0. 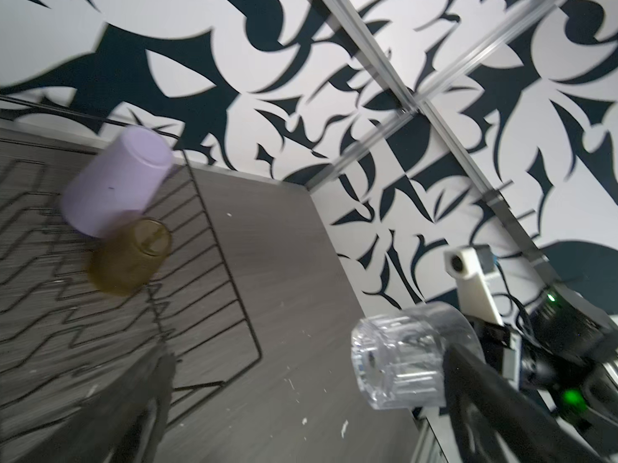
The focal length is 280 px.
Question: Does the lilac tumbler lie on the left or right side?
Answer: left

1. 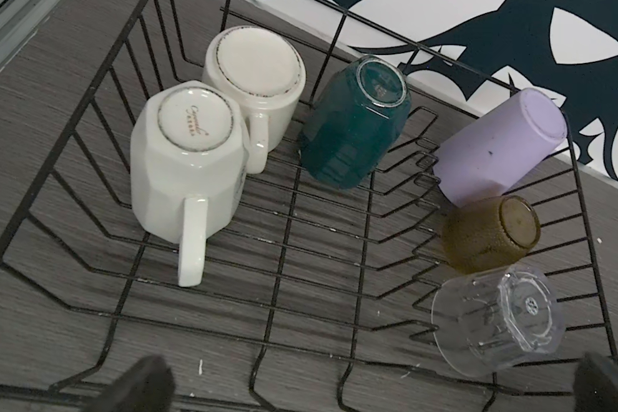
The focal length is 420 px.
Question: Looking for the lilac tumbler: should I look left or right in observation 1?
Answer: right

